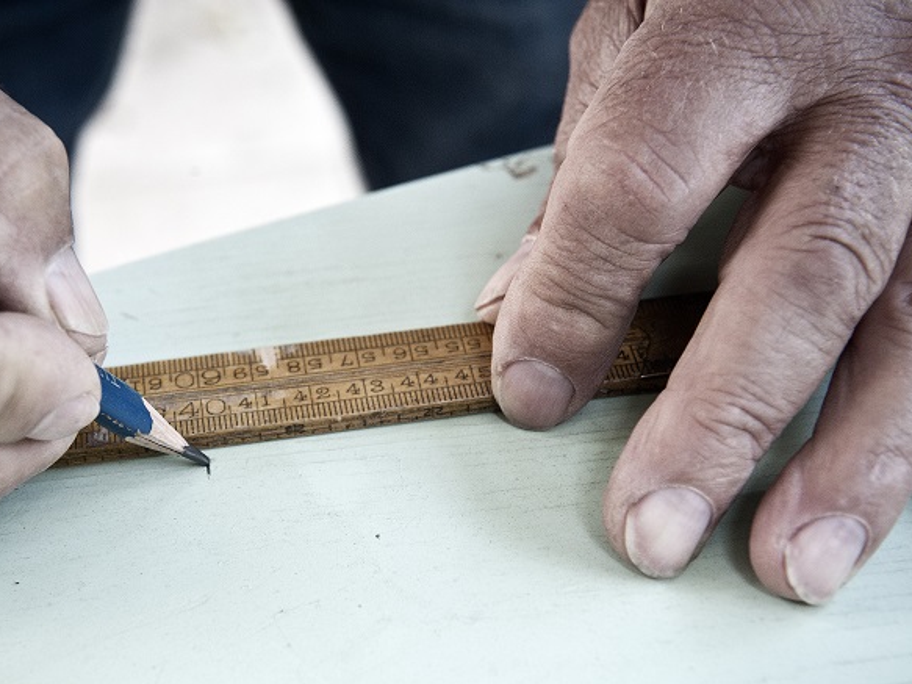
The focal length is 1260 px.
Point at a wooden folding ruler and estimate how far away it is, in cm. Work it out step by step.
Position in the image: (362, 384)
Endpoints: (57, 464), (690, 332)
Apparent span = √((690 - 57)² + (464 - 332)²) = 647 px
Actual span ≈ 12.3 cm
Distance = focal length · actual span / apparent span = 1260 · 12.3 / 647 = 24.0 cm
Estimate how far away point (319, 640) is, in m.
0.200
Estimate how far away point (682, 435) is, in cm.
20.7
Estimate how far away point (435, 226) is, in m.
0.277
